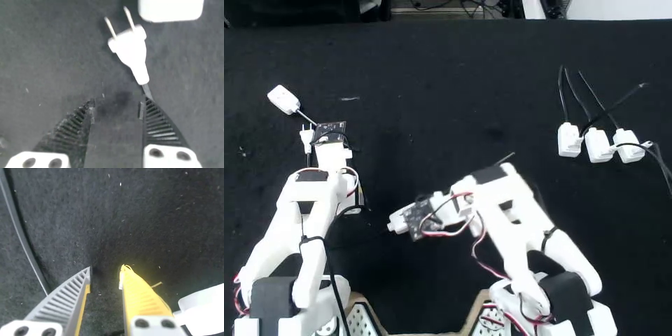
Prompt: The loose plug at x=131, y=52 — depth?
Response: ~10.7 cm

Prompt: Depth estimate for the point at x=212, y=124, please.
Response: ~15.9 cm

Prompt: From this vantage point, how far off is the white socket at x=171, y=10?
Response: ~9.3 cm

Prompt: Please tell me the depth of the point at x=118, y=52 as seen from the camera.
Response: ~10.9 cm

